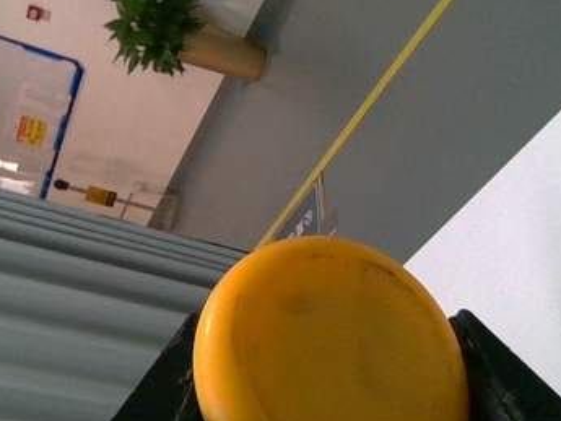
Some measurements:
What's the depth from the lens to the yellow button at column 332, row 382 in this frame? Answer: Its depth is about 7.8 cm.
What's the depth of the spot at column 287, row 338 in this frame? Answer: Its depth is about 7.9 cm.
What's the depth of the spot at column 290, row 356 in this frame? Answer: Its depth is about 7.8 cm.
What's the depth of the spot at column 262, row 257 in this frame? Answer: Its depth is about 8.5 cm.
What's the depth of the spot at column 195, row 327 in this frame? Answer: Its depth is about 9.2 cm.
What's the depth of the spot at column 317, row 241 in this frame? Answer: Its depth is about 8.8 cm.
